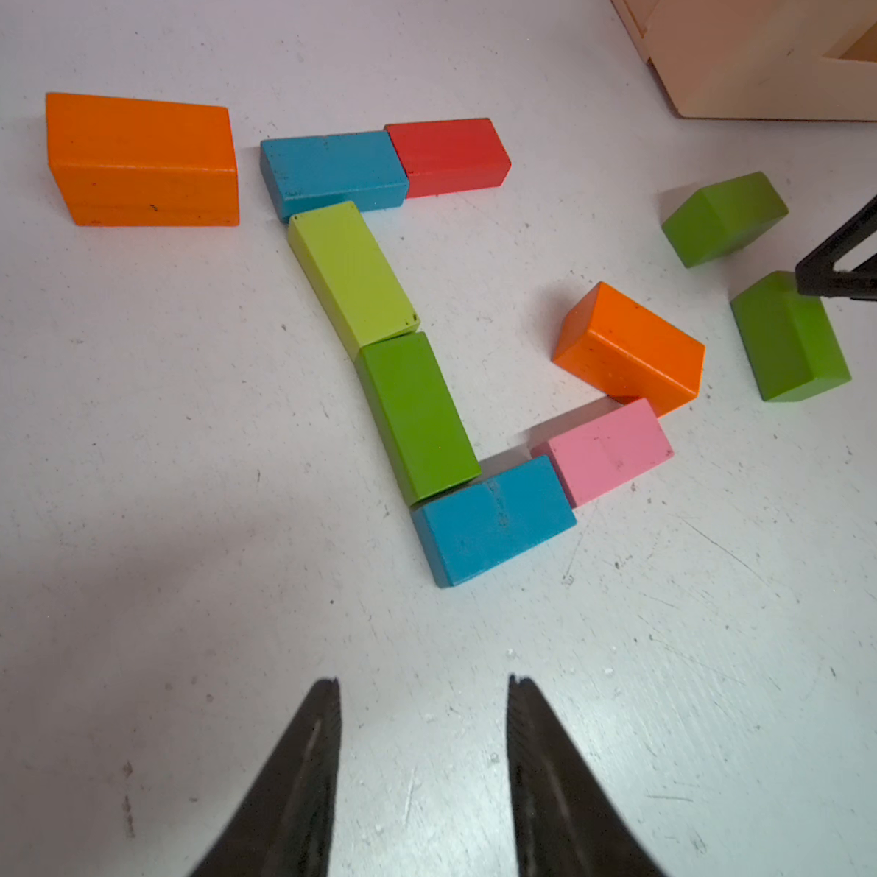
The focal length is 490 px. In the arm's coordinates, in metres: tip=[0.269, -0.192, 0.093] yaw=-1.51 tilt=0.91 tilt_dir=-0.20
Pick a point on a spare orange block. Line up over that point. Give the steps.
Spare orange block: pixel (143, 157)
Spot straight below the gripper: (343, 681)
Gap right in the picture ≈ -0.087 m
Gap up in the picture ≈ 0.159 m
Picture right, in the arm's axes = (cos(yaw), sin(yaw)) = (cos(-1.51), sin(-1.51)) = (0.061, -0.998)
Picture up, in the arm's axes = (-sin(yaw), cos(yaw)) = (0.998, 0.061)
Move = gap right × picture right + gap up × picture up = -0.087 × (0.061, -0.998) + 0.159 × (0.998, 0.061) = (0.153, 0.097) m
New position = tip + move = (0.269, -0.192) + (0.153, 0.097) = (0.422, -0.095) m
Distance to move = √(0.153² + 0.097²) = 0.181 m
Lined up to begin with (within 0.02 m)? 0.181 ≥ 0.02, so no
